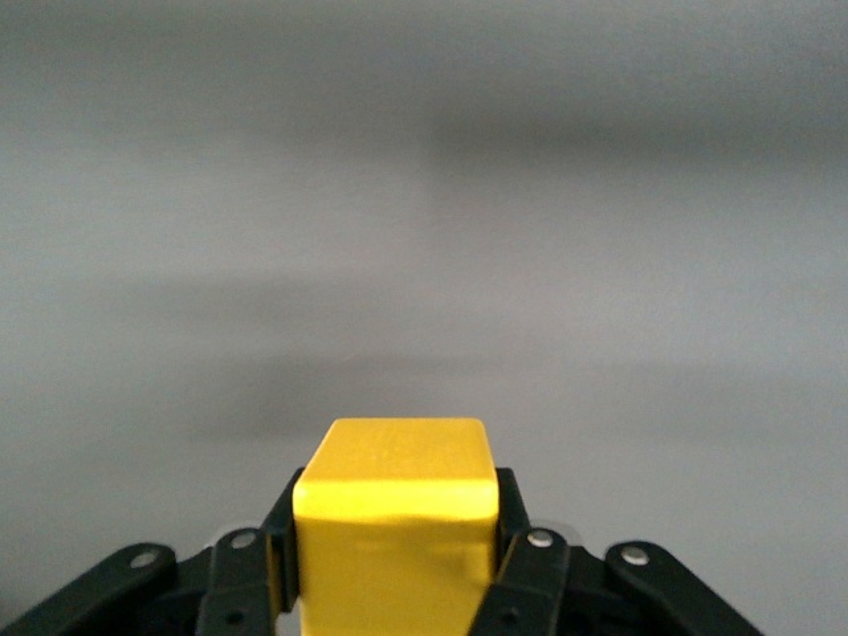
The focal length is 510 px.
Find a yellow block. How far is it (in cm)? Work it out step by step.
Position in the image: (395, 496)
Edges: (296, 527), (494, 527)
Apparent size = 494 - 296 = 198 px
Physical size ≈ 4.6 cm
Distance from the camera = focal length × physical size / apparent size = 510 × 4.6 / 198 = 11.8 cm
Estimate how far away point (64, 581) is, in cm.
40.7
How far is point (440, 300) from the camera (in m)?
0.34
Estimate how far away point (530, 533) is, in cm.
12.0
